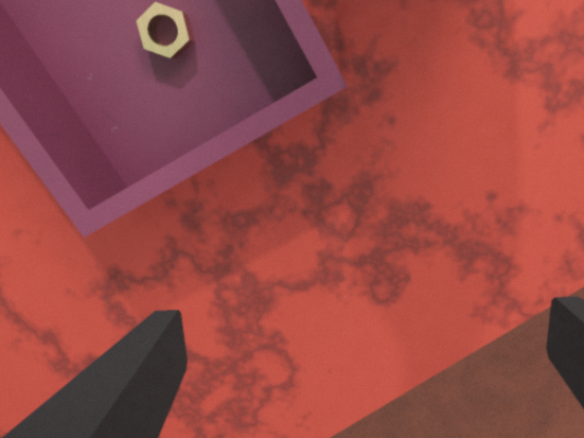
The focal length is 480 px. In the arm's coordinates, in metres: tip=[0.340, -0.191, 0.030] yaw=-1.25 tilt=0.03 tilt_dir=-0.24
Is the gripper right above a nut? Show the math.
Nut: pixel (149, 31)
Where the gripper would land: (341, 197)
Error right in the image: about -0.065 m
Error up in the image: about 0.065 m
Image right, in the arm's axes = (cos(yaw), sin(yaw)) = (cos(-1.25), sin(-1.25)) = (0.315, -0.949)
Image up, in the arm's axes = (-sin(yaw), cos(yaw)) = (0.949, 0.315)
Move = error right * image right + error up * image up = -0.065 * (0.315, -0.949) + 0.065 * (0.949, 0.315) = (0.041, 0.082) m
Target = tip + move = (0.340, -0.191) + (0.041, 0.082) = (0.381, -0.109) m
Distance to move = sqrt(0.041^2 + 0.082^2) = 0.092 m
Lined up (within 0.02 m)? 0.092 >= 0.02, so no
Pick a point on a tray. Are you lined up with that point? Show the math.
Tray: pixel (134, 94)
Where the gripper would land: (341, 197)
Error right in the image: about -0.076 m
Error up in the image: about 0.043 m
Image right, in the arm's axes = (cos(yaw), sin(yaw)) = (cos(-1.25), sin(-1.25)) = (0.315, -0.949)
Image up, in the arm's axes = (-sin(yaw), cos(yaw)) = (0.949, 0.315)
Move = error right * image right + error up * image up = -0.076 * (0.315, -0.949) + 0.043 * (0.949, 0.315) = (0.017, 0.086) m
Target = tip + move = (0.340, -0.191) + (0.017, 0.086) = (0.357, -0.105) m
Distance to move = sqrt(0.017^2 + 0.086^2) = 0.088 m
Lined up (within 0.02 m)? 0.088 >= 0.02, so no
